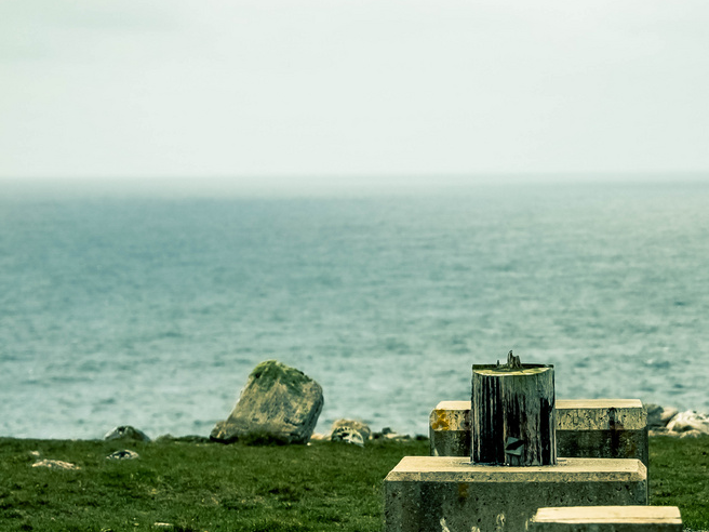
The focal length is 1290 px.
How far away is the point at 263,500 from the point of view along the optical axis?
75.1 feet

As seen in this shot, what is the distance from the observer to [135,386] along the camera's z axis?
6462 centimetres

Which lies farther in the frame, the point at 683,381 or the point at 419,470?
the point at 683,381

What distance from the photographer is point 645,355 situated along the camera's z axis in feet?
219

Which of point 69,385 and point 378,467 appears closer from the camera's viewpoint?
point 378,467

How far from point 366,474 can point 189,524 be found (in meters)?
5.15

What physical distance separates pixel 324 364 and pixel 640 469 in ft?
186

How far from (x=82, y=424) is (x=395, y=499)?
44.1 metres

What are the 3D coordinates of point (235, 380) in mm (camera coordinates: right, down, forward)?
(-5988, 5822, 66013)

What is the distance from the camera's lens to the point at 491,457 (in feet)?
41.1

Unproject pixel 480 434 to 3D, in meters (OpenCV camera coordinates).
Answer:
(1.24, 1.66, 12.62)

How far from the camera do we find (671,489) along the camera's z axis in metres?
21.8

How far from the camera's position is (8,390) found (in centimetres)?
6489

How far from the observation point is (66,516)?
21.9m

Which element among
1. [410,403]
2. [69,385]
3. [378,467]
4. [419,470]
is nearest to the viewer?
[419,470]

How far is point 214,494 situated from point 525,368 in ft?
40.1

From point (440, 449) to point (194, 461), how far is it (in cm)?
1485

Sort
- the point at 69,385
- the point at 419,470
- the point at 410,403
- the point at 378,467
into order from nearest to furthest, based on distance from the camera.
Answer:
1. the point at 419,470
2. the point at 378,467
3. the point at 410,403
4. the point at 69,385

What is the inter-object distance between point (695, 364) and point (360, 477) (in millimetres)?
41728

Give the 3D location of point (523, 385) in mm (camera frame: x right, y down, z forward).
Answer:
(1645, 1162, 12430)

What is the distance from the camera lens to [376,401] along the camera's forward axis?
55.8m

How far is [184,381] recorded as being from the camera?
6614cm
